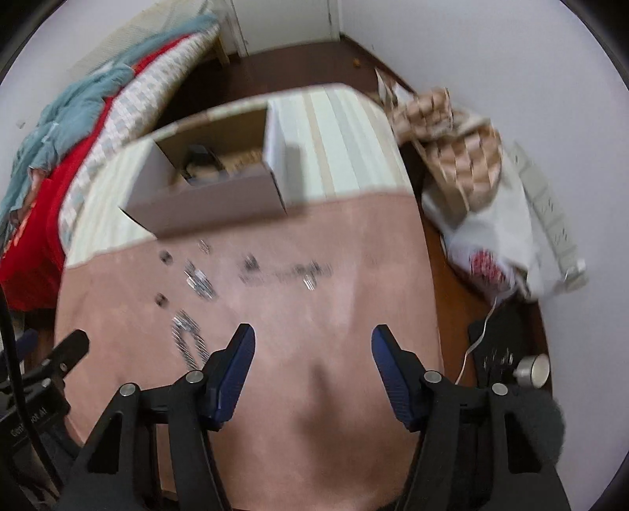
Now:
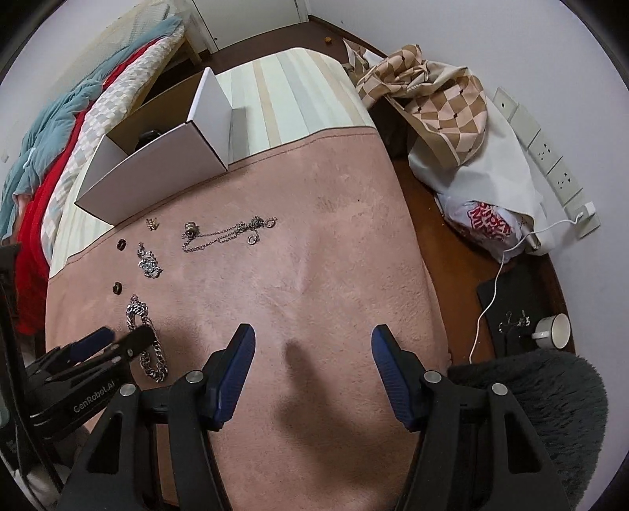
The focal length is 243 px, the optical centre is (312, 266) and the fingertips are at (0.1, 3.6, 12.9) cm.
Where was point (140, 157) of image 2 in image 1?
[210, 189]
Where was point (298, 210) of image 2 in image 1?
[349, 262]
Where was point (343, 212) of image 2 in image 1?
[385, 268]
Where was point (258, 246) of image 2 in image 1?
[313, 289]
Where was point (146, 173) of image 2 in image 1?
[210, 202]
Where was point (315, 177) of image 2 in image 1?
[364, 234]
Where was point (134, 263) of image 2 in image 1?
[182, 280]
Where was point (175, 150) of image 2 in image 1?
[246, 190]
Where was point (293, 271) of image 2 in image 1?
[340, 313]
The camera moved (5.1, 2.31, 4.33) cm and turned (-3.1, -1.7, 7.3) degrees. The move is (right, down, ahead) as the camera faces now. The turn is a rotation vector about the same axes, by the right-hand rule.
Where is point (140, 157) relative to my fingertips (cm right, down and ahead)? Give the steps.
Same point in image 1: (210, 189)
Lens distortion: too large to triangulate
Depth by eye: about 15.8 cm
Right of the camera: about -15.3 cm
Down from the camera: about -9.7 cm
From the fingertips = (right, down, depth) - fingertips = (-15.3, -9.7, 15.8) - (0.1, 3.6, 12.9) = (-15.4, -13.3, 2.9) cm
Is that point where the fingertips would close? no
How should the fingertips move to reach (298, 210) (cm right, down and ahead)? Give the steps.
Same point in image 1: (349, 262)
Lens distortion: small
Corrected for the turn = (349, 262) rotated by (3.1, 1.7, -7.3) degrees = (355, 244)
Disparity in x = 355 - 298 = 57 px
Pixels from centre = 355 - 312 = 43 px
Depth = (focal length * move right - pixels from centre * move ahead) / disparity = (243 * 5.1 - 43 * 4.33) / 57 = (1239.3 - 186.19) / 57 = 1053.11 / 57 = 18.5 cm
Right of the camera = (x - centre x) * depth / focal length = (298 - 312) * 18.5 / 243 = -1.1 cm
Down from the camera = (y - centre y) * depth / focal length = (210 - 266) * 18.5 / 243 = -4.3 cm
From the fingertips = (right, down, depth) - fingertips = (-1.1, -4.3, 18.5) - (0.1, 3.6, 12.9) = (-1.2, -7.9, 5.6) cm
Is that point where the fingertips would close? no
